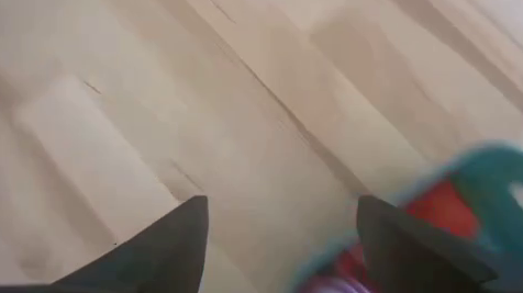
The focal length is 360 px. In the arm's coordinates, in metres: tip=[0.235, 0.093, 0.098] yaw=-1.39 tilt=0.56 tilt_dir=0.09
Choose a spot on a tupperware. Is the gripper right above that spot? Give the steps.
Tupperware: pixel (504, 199)
Spot straight below the gripper: (260, 210)
Offset right in the picture: about 0.135 m
Offset up in the picture: about 0.006 m
Picture right, in the arm's axes = (cos(yaw), sin(yaw)) = (cos(-1.39), sin(-1.39)) = (0.180, -0.984)
Picture up, in the arm's axes = (-sin(yaw), cos(yaw)) = (0.984, 0.180)
Move = offset right * picture right + offset up * picture up = 0.135 * (0.180, -0.984) + 0.006 * (0.984, 0.180) = (0.030, -0.132) m
Target = tip + move = (0.235, 0.093) + (0.030, -0.132) = (0.265, -0.039) m
Distance to move = sqrt(0.030^2 + (-0.132)^2) = 0.135 m
Lined up (within 0.02 m)? 0.135 >= 0.02, so no
